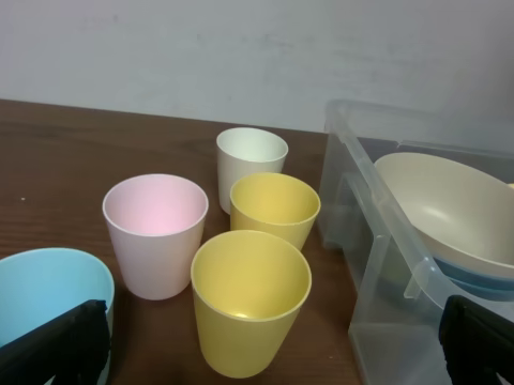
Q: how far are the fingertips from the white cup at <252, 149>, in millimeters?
315 millimeters

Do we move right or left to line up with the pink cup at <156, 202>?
left

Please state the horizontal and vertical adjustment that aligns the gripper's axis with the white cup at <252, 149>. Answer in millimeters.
left by 19 millimeters, down by 58 millimeters

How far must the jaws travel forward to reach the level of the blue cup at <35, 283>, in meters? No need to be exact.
0.09 meters

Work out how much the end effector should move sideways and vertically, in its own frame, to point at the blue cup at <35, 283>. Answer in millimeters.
left by 140 millimeters, down by 69 millimeters

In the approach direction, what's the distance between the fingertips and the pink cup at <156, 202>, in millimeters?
190 millimeters

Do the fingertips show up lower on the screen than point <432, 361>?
no

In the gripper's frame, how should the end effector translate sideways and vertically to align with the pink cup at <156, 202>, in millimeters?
left by 94 millimeters, down by 65 millimeters

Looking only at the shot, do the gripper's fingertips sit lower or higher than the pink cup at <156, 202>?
lower

